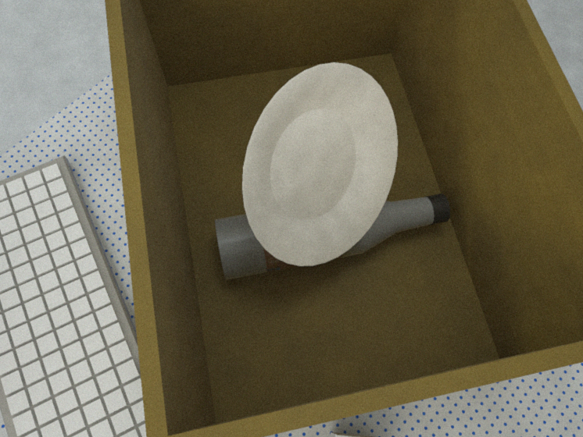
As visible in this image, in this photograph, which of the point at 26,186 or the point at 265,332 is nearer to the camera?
the point at 265,332

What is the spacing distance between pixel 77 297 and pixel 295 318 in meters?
0.212

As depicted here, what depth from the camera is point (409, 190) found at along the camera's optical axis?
53.3 cm

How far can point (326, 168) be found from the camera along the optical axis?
0.421 m

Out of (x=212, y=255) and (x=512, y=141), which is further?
(x=212, y=255)

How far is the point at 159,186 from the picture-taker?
1.176ft

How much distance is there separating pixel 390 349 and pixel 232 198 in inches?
8.93

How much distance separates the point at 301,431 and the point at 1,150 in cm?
115.3

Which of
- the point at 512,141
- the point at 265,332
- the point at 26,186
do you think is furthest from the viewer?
the point at 26,186

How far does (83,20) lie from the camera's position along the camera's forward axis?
54.97 inches

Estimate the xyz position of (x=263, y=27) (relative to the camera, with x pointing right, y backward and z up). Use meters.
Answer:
(-0.030, -0.517, 0.206)

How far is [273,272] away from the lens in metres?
0.492

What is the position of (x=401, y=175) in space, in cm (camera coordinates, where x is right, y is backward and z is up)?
(12.4, -54.0, 4.9)

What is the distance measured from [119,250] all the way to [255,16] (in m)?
0.282

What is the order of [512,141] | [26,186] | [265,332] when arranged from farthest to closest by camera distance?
[26,186]
[265,332]
[512,141]

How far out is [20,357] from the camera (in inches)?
17.30

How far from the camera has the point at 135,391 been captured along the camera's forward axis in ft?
1.418

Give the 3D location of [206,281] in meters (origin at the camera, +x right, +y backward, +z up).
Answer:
(-0.086, -0.486, -0.064)

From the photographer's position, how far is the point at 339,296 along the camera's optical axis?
486 millimetres

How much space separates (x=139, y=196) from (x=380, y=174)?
0.797 ft

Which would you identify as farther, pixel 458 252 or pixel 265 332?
pixel 458 252

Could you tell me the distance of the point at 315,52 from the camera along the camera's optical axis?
572 millimetres

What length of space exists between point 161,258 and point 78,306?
198 mm
